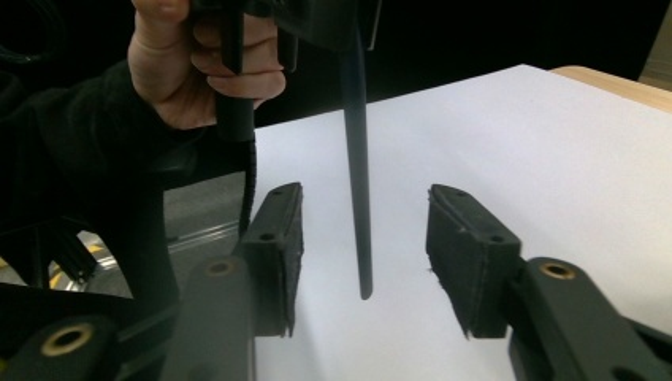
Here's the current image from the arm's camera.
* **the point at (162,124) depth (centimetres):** 24
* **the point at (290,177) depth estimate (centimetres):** 43
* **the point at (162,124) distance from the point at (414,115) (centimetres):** 37
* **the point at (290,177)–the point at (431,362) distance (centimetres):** 27
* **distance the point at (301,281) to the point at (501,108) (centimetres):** 38
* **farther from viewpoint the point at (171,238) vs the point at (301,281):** point at (171,238)
